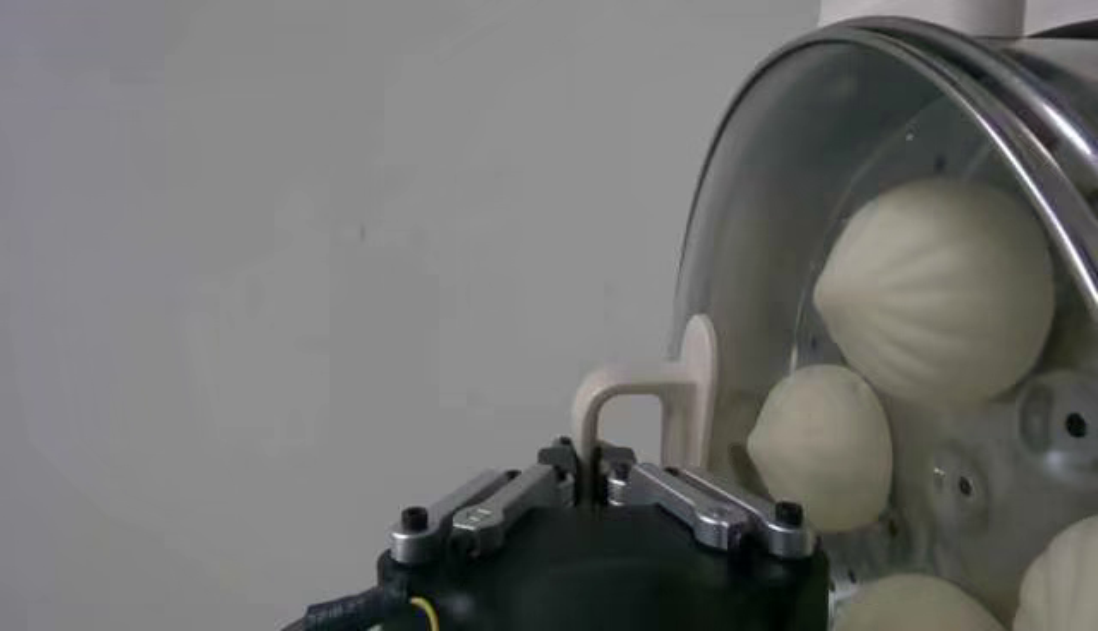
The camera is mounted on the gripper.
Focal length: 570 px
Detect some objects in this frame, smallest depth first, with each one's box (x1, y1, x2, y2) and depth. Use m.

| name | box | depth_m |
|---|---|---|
| white object | [813, 178, 1053, 406] | 0.172 |
| white object | [748, 365, 892, 532] | 0.247 |

